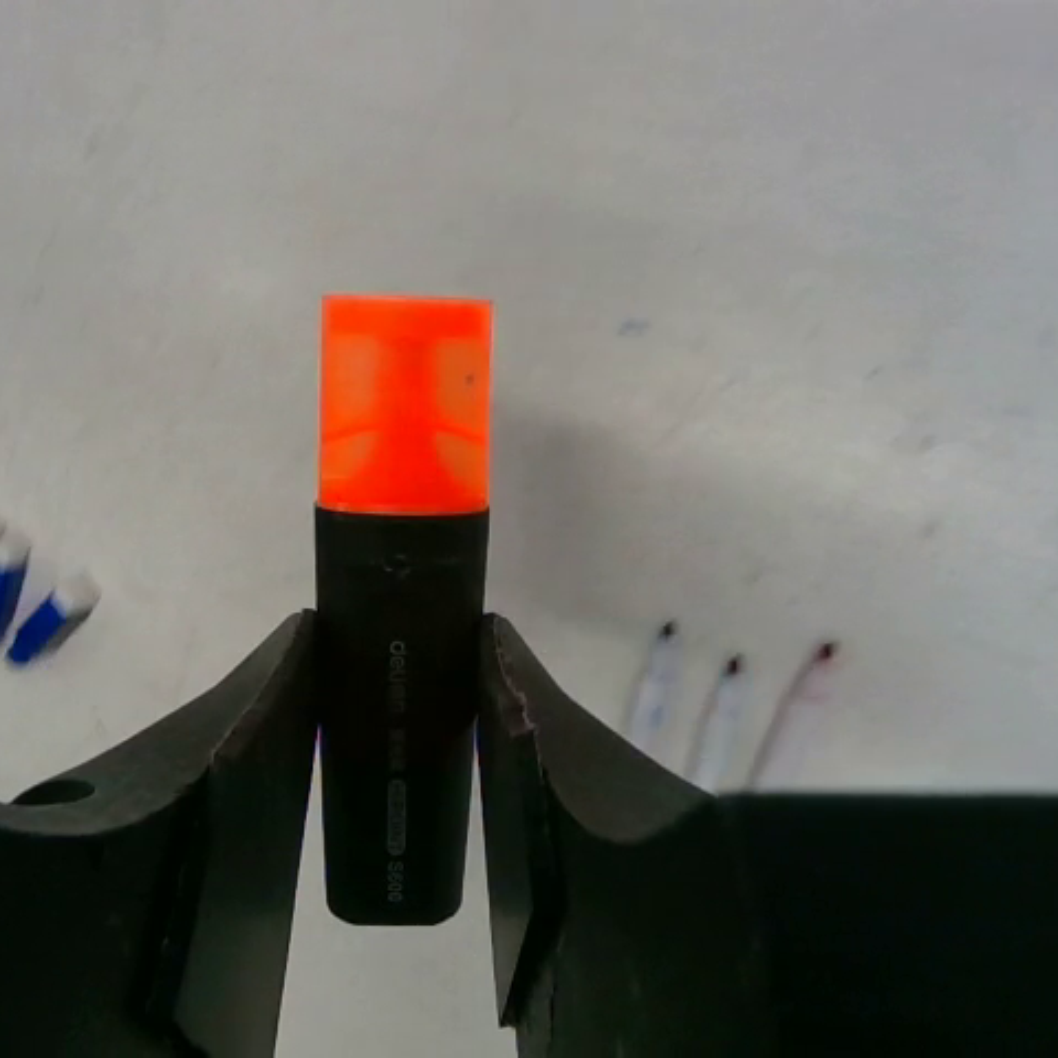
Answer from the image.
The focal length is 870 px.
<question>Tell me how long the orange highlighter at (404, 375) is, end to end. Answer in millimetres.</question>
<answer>Estimated 101 mm.</answer>
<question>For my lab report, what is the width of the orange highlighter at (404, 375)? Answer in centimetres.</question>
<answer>That'd be about 2.6 cm.</answer>
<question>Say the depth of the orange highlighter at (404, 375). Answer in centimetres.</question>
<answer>Roughly 12.7 cm from the viewpoint.</answer>
